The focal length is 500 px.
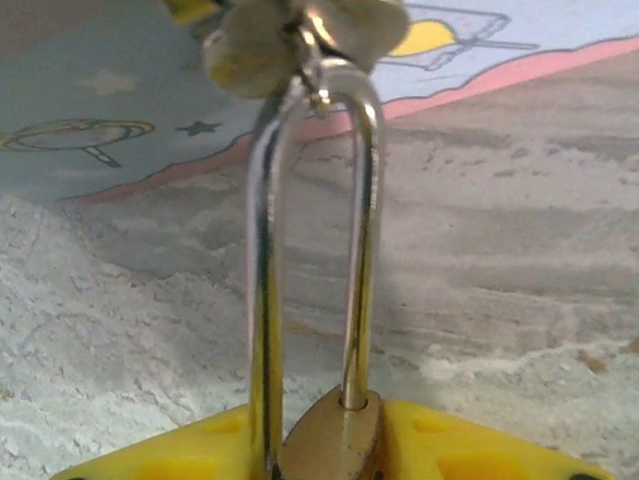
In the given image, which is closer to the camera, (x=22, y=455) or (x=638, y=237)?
(x=638, y=237)

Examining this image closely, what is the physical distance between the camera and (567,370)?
3.23 inches

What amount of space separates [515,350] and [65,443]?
11.0 centimetres

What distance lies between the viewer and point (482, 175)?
87 mm

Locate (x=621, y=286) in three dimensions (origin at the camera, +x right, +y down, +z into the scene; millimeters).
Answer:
(49, 8, 79)

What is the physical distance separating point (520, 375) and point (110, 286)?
92mm

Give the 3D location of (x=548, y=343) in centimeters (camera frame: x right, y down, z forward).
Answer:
(3.9, 1.7, 8.3)

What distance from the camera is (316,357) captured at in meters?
0.099

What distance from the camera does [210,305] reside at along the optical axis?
108mm

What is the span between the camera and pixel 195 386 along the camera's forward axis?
0.109 meters

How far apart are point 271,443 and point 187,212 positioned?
2.34 inches

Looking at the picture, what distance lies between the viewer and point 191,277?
0.360 feet

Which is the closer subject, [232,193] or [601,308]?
[601,308]

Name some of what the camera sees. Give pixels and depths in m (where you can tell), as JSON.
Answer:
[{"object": "shackle", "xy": [363, 229]}, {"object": "key", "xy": [313, 20], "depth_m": 0.050}]

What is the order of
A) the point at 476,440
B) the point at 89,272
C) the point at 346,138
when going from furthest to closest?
the point at 89,272, the point at 346,138, the point at 476,440

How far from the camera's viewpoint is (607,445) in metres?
0.080

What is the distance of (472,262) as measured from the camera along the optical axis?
88 millimetres

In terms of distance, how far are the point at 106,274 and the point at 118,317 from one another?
0.035 ft
